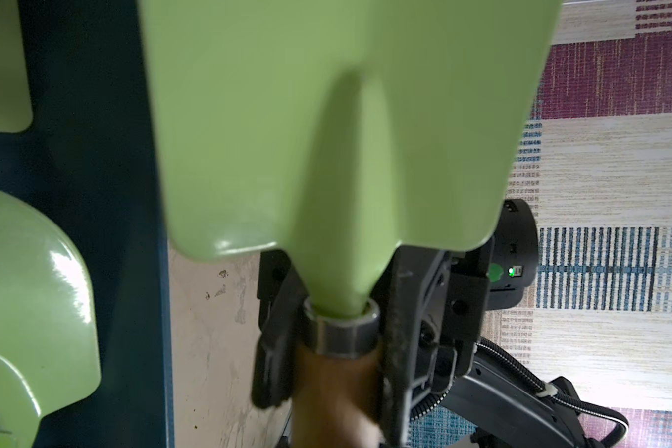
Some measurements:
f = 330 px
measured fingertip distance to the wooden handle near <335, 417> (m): 0.028
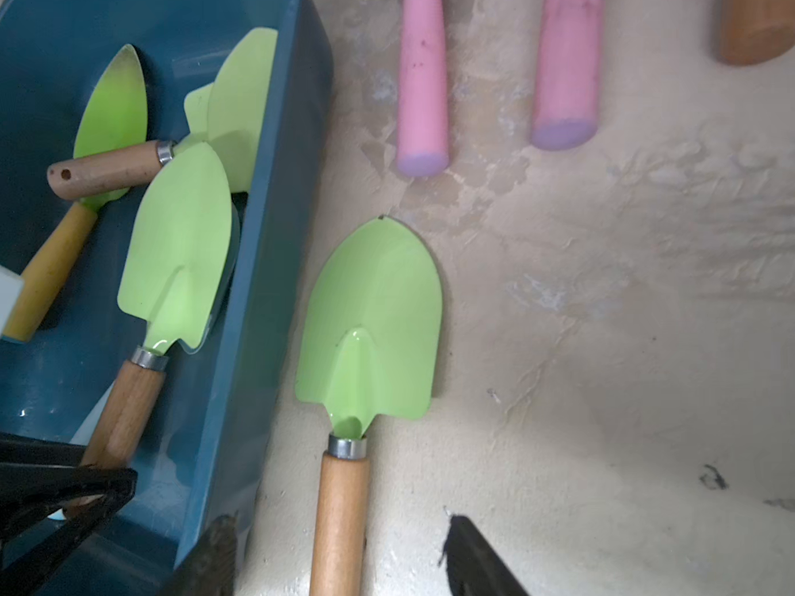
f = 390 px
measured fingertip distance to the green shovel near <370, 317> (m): 0.111
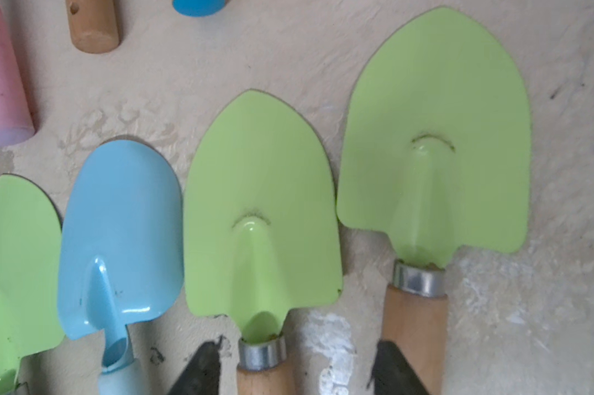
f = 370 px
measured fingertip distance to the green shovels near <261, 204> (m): 0.087
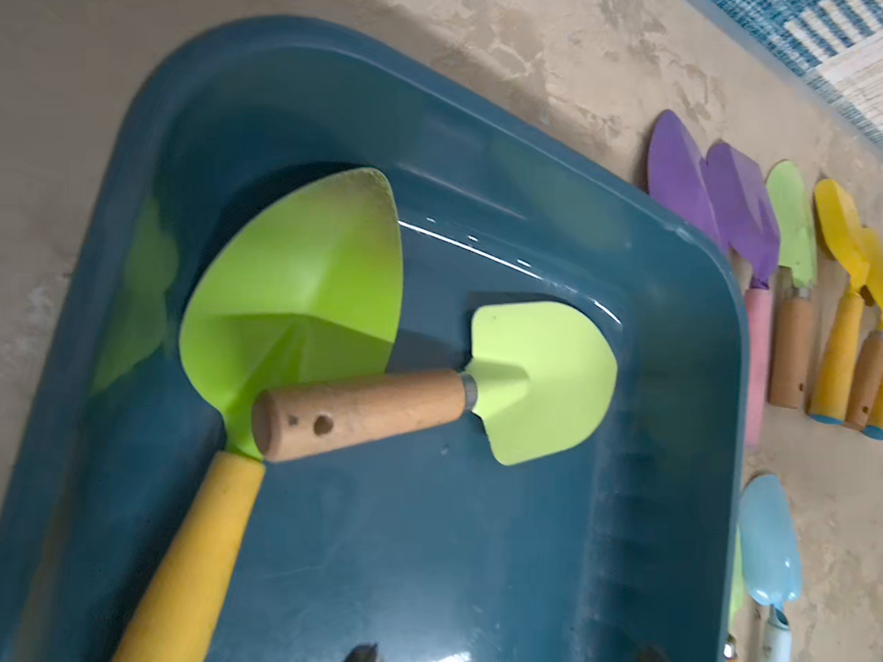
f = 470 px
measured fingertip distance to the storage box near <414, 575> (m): 0.127
